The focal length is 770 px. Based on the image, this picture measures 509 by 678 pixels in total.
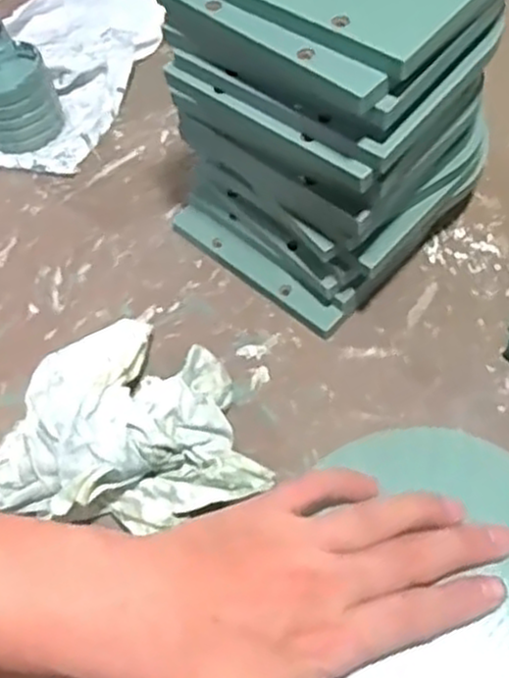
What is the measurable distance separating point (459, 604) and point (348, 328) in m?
0.22

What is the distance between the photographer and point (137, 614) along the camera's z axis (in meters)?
0.29

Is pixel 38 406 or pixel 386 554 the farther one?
pixel 38 406

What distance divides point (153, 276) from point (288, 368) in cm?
12.2

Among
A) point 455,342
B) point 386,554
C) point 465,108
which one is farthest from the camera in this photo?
point 455,342

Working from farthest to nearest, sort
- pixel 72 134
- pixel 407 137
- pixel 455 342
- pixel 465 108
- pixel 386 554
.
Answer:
pixel 72 134
pixel 455 342
pixel 465 108
pixel 407 137
pixel 386 554

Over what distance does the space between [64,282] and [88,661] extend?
317 mm

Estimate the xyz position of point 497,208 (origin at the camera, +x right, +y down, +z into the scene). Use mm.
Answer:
(177, -95, 545)

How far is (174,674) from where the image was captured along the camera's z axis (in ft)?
0.93

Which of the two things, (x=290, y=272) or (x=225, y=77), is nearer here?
(x=225, y=77)

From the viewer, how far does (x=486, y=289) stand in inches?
20.06

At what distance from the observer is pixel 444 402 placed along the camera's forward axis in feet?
1.53

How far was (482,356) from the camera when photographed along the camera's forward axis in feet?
1.58

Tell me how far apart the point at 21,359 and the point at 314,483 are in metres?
0.26

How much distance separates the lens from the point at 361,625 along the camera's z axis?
0.31m

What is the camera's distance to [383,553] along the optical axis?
32.4 cm

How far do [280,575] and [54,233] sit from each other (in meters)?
0.35

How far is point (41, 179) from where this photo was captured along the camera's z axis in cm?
60.5

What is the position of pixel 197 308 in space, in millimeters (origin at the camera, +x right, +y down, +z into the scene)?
(-38, -21, 526)

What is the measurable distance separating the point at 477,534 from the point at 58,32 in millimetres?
585

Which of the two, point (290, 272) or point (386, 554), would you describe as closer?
point (386, 554)

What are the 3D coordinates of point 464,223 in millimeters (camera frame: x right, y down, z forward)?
(150, -83, 538)

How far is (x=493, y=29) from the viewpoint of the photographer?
407 mm
